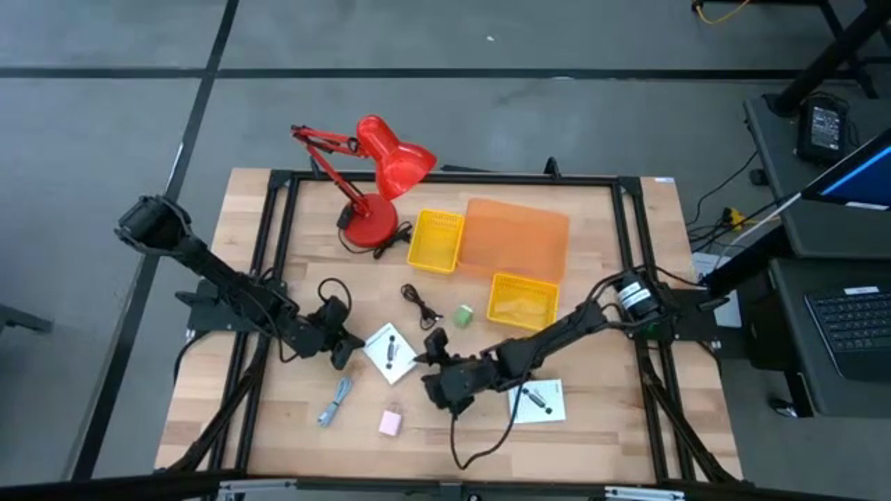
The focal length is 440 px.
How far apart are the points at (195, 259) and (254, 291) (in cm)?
12.8
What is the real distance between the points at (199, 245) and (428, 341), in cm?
44.2
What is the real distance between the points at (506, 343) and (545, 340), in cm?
9.1
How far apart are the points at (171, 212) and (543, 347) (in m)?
0.663
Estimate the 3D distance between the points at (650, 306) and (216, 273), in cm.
71.8
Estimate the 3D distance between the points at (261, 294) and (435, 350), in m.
0.350
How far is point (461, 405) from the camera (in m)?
0.925
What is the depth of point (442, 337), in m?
0.898
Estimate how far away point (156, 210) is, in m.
0.716
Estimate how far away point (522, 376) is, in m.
0.801
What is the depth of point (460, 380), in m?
0.786
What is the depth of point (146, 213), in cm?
71.0
